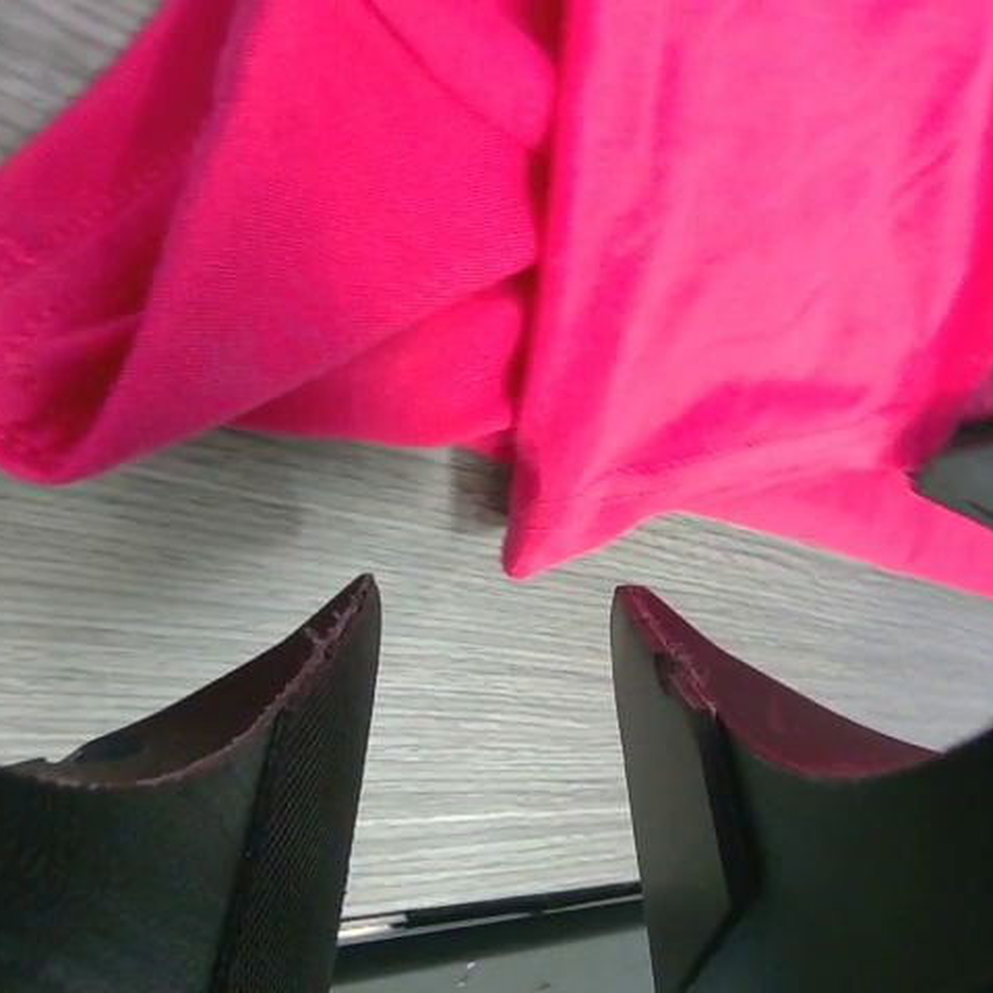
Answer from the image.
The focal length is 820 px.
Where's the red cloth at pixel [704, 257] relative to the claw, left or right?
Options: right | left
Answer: right
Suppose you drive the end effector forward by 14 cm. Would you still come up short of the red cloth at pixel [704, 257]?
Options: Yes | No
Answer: No
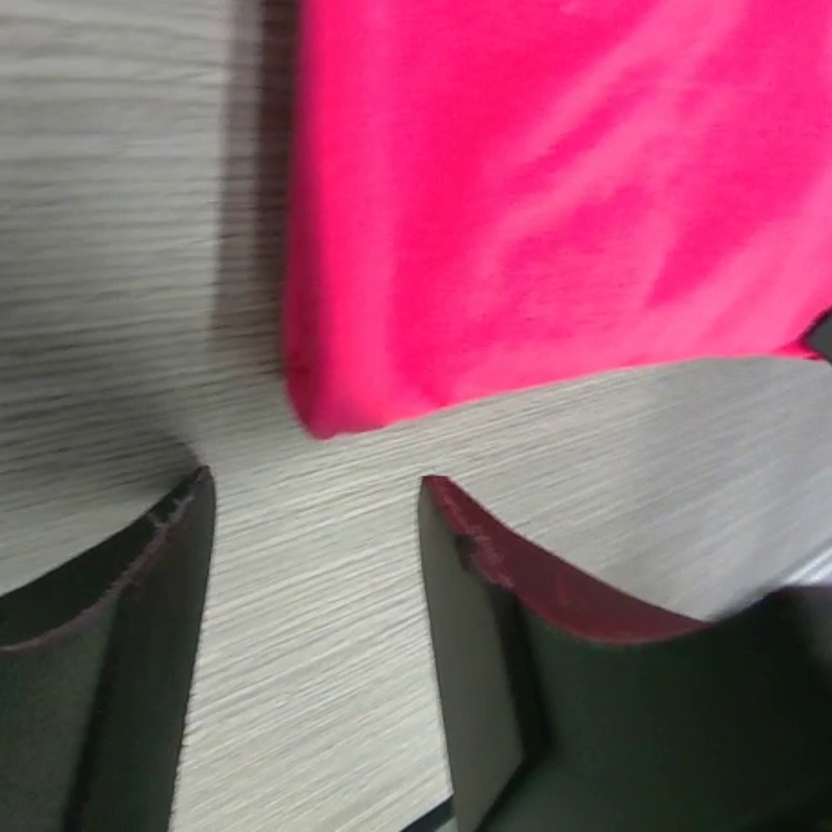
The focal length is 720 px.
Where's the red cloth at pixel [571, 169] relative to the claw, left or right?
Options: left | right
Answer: right
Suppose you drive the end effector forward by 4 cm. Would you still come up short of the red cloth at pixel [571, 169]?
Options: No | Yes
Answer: Yes
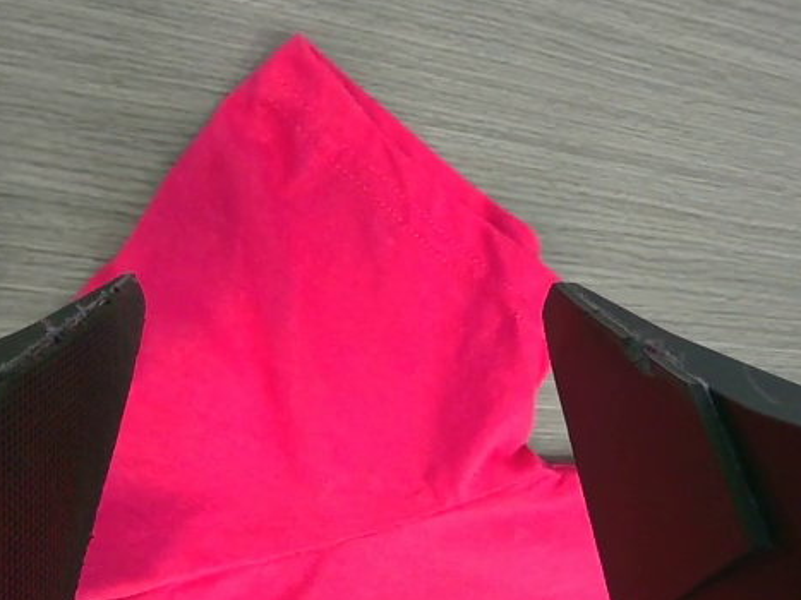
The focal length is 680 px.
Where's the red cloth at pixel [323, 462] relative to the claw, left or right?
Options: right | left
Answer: left
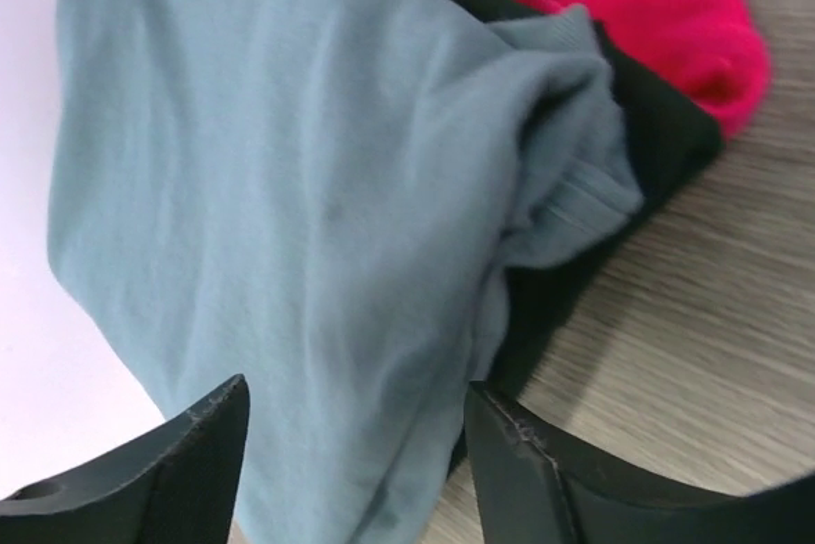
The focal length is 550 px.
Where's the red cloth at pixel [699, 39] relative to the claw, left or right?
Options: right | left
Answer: right
